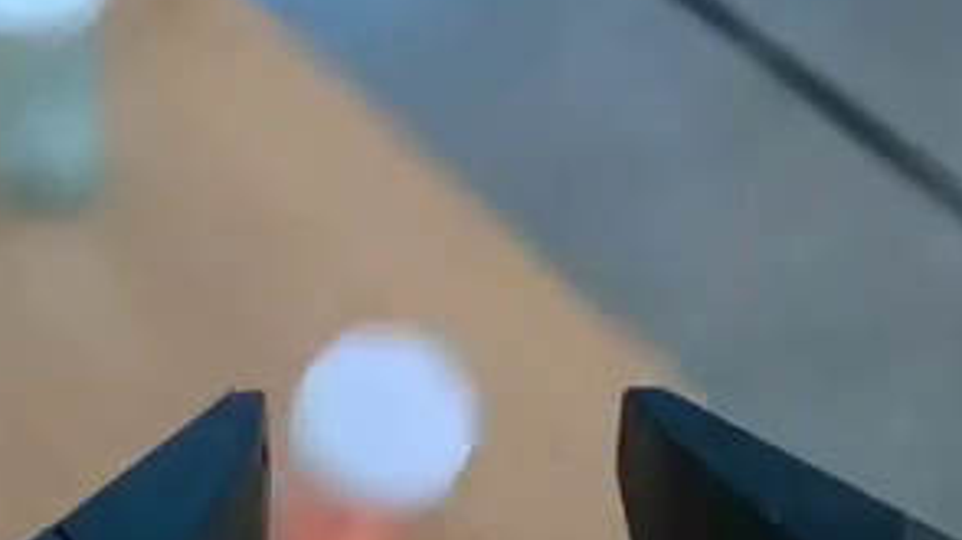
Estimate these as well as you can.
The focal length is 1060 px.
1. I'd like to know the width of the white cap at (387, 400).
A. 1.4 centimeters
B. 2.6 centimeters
B
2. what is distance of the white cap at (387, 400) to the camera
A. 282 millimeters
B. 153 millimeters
B
